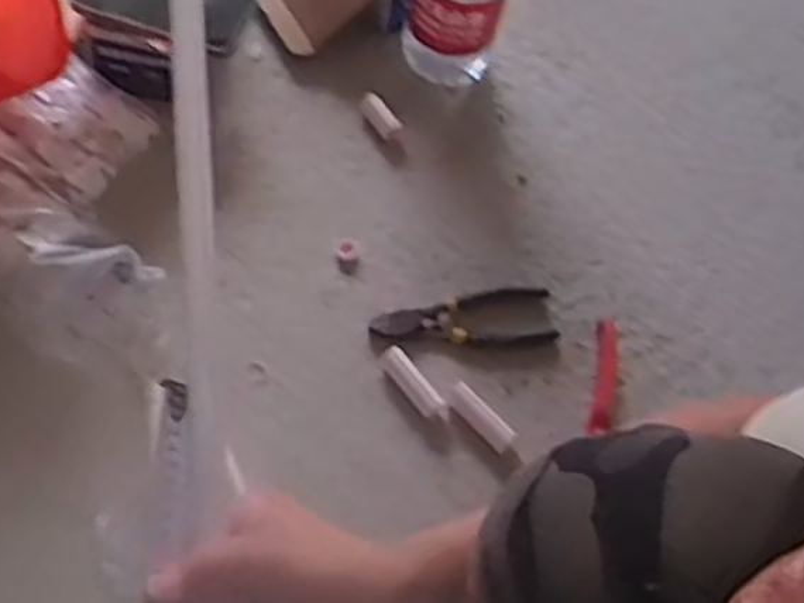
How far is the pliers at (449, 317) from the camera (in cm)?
85.1
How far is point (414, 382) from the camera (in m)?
0.809
